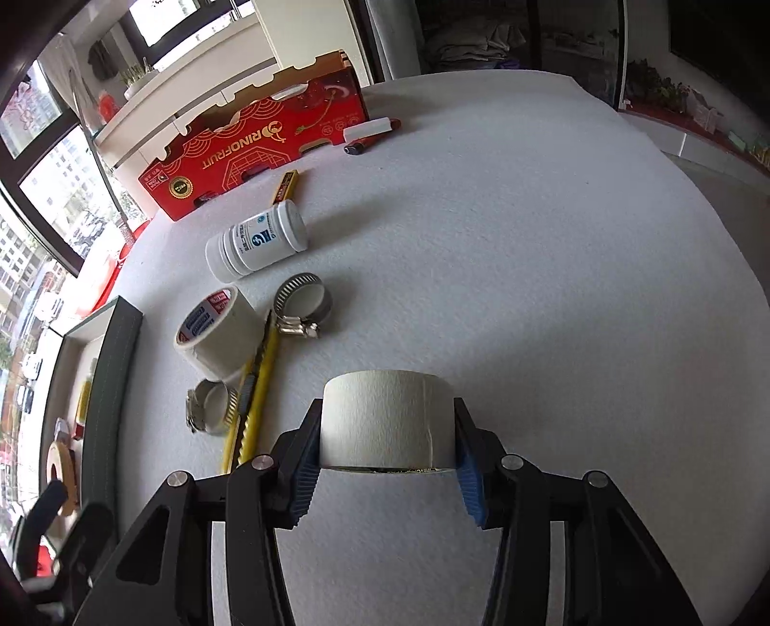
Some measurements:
I'm wondering how far the metal hose clamp at x=303, y=324 is from the white bottle at x=271, y=235. Measure in millimeters. 67 mm
How long would the white tape roll at x=380, y=418 be if I held it up to a ruler (millimeters)? 43 mm
